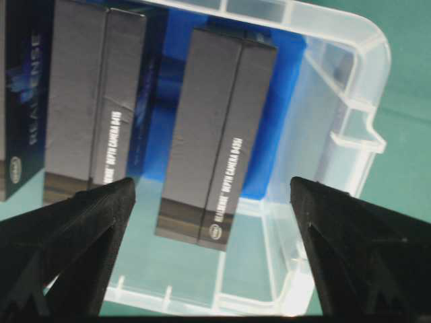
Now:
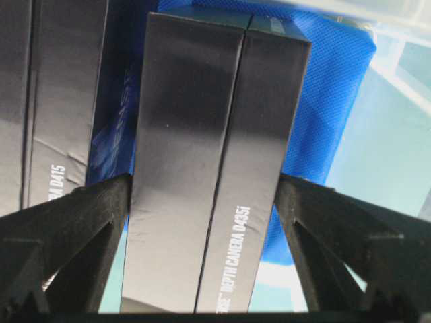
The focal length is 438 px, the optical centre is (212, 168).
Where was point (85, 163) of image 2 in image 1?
[132, 111]
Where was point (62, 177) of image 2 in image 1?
[119, 119]
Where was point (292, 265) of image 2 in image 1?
[263, 197]
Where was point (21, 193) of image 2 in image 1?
[94, 129]
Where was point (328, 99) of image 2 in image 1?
[279, 78]
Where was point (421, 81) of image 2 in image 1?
[323, 61]
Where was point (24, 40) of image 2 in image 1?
[101, 41]
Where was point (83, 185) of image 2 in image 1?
[130, 124]
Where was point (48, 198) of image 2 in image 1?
[110, 132]
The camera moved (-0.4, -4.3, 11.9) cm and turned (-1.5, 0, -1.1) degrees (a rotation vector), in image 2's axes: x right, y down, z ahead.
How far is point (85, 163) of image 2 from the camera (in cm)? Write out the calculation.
Same point in image 1: (132, 111)
Lens distortion: small
Without the rotation = (132, 111) rotated by (1.5, 0, 1.1) degrees = (133, 98)
Parallax in y = 98 − 163 = -65 px
Pixels from centre = 98 − 168 = -70 px
Depth = (focal length × move down − pixels from centre × move ahead) ÷ parallax = (438 × (-4.3) − (-70) × 11.9) ÷ (-65) = (-1883.4 − (-833)) ÷ (-65) = -1050.4 ÷ (-65) = 16.2 cm
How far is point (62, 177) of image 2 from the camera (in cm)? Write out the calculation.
Same point in image 1: (119, 119)
Lens distortion: small
Without the rotation = (119, 119) rotated by (1.5, 0, 1.1) degrees = (120, 106)
Parallax in y = 106 − 177 = -71 px
Pixels from centre = 106 − 168 = -62 px
Depth = (focal length × move down − pixels from centre × move ahead) ÷ parallax = (438 × (-4.3) − (-62) × 11.9) ÷ (-71) = (-1883.4 − (-737.8)) ÷ (-71) = -1145.6 ÷ (-71) = 16.1 cm
